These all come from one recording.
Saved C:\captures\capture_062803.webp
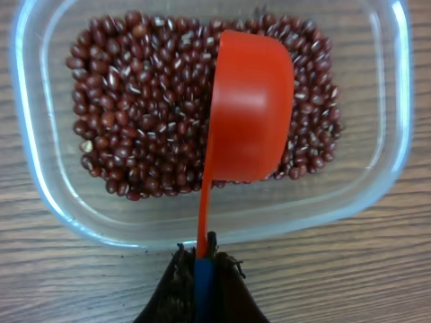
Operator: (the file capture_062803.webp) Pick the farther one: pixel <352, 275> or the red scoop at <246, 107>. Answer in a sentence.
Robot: Between pixel <352, 275> and the red scoop at <246, 107>, the object deeper in the scene is pixel <352, 275>.
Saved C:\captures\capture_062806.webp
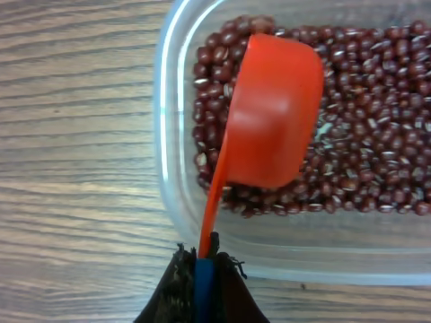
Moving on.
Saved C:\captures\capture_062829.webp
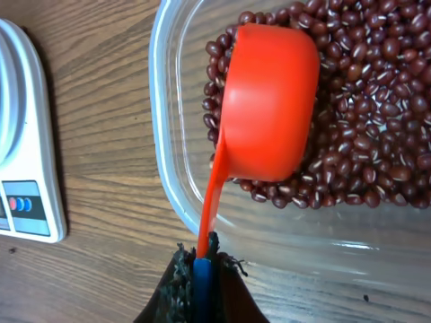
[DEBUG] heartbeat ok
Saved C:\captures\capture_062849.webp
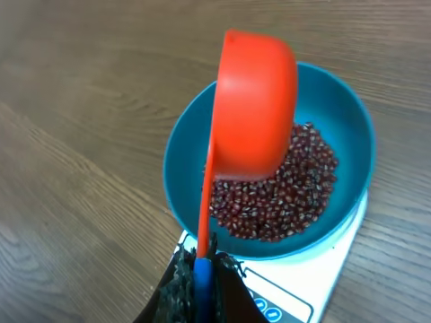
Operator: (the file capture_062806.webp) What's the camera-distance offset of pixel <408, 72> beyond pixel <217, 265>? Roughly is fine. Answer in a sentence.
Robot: Compared with pixel <217, 265>, pixel <408, 72> is farther from the lens by 60 mm.
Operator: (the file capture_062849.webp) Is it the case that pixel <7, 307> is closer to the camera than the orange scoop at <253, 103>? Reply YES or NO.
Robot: NO
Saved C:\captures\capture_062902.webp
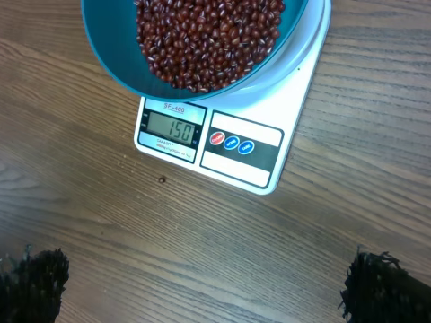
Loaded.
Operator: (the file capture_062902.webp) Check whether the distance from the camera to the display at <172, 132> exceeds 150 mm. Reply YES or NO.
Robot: YES
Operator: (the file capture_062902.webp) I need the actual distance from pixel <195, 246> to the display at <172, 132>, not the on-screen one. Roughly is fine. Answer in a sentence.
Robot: The distance from pixel <195, 246> to the display at <172, 132> is 119 mm.
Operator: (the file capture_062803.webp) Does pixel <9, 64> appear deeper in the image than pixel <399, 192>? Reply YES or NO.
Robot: NO
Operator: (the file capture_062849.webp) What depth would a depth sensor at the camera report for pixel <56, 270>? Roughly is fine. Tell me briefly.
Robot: Measured from the camera, pixel <56, 270> is 391 mm away.
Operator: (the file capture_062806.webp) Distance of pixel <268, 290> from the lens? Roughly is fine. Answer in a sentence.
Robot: From the look of it, pixel <268, 290> is 185 mm from the camera.
